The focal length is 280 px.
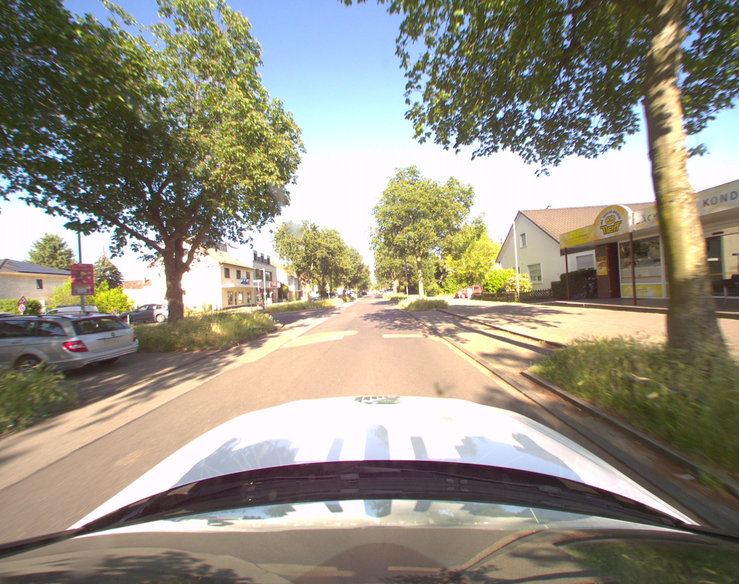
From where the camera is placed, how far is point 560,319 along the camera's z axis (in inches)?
374

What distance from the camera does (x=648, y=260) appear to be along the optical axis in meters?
12.9

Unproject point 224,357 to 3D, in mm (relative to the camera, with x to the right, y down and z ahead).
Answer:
(-3965, 1774, 7735)

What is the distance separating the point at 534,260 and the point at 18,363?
2473cm

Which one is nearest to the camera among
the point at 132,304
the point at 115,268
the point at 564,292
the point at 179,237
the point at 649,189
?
the point at 649,189

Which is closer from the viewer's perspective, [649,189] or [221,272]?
[649,189]

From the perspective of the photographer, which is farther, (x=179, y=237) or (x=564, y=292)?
(x=564, y=292)

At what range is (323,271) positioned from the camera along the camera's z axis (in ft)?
135

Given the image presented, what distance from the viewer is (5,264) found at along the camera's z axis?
111ft

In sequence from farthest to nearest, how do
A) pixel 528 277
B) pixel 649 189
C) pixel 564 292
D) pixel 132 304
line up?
pixel 132 304 > pixel 528 277 > pixel 564 292 > pixel 649 189

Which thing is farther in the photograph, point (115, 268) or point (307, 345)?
point (115, 268)

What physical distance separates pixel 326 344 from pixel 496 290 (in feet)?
60.7

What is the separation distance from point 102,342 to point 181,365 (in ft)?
5.49

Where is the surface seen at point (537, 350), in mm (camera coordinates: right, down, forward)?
(3741, 1288, 6187)

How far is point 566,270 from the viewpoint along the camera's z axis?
57.4 feet

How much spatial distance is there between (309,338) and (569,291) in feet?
41.7

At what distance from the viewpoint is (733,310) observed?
7162 mm

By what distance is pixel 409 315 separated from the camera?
1732 cm

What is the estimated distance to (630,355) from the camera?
3.76 meters

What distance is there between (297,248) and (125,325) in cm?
2366

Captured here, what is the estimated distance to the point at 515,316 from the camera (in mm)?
11178

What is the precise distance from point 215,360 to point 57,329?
3.22 metres

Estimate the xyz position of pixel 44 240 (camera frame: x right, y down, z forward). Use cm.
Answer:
(-5600, -872, 4909)
